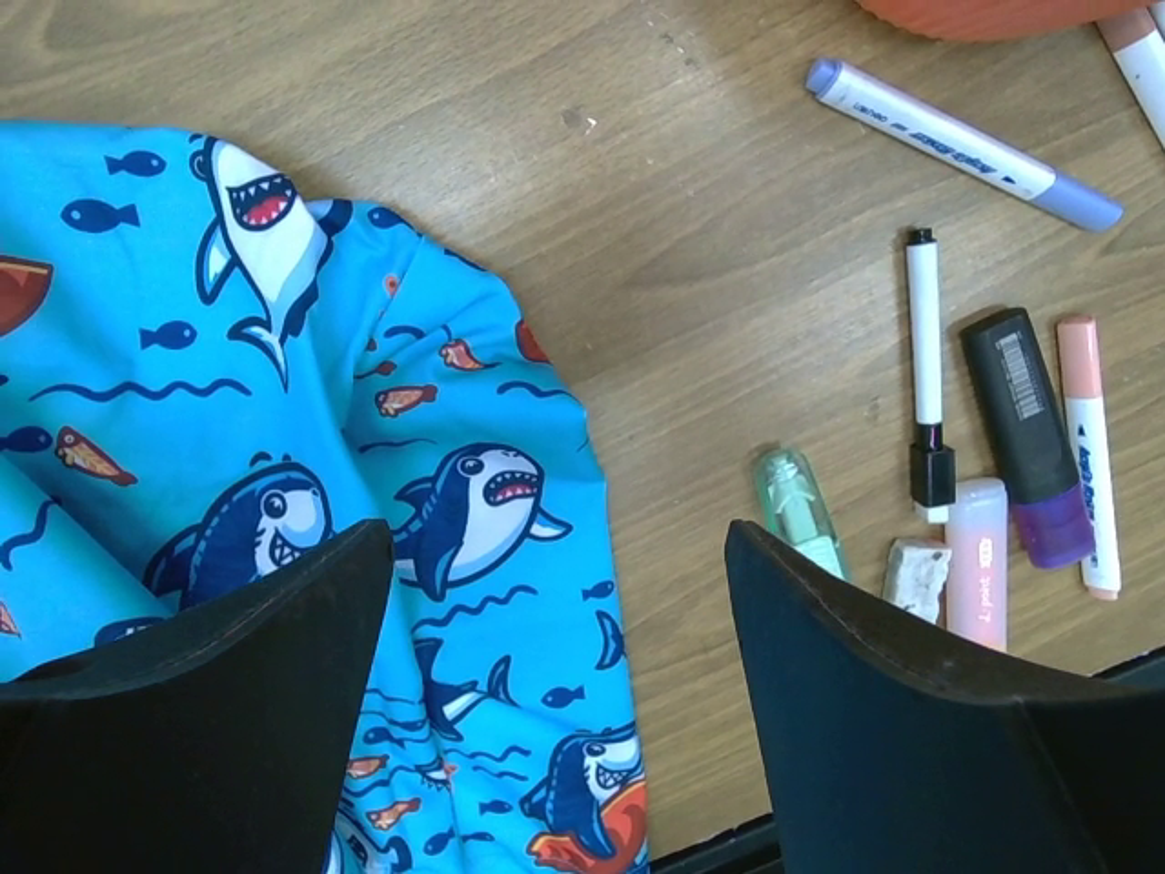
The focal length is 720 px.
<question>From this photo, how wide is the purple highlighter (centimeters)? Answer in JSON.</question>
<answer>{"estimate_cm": 2.7}</answer>
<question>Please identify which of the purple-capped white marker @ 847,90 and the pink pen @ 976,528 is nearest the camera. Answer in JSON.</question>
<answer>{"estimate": "purple-capped white marker"}</answer>
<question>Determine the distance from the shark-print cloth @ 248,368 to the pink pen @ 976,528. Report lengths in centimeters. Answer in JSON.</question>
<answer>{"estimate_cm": 26.9}</answer>
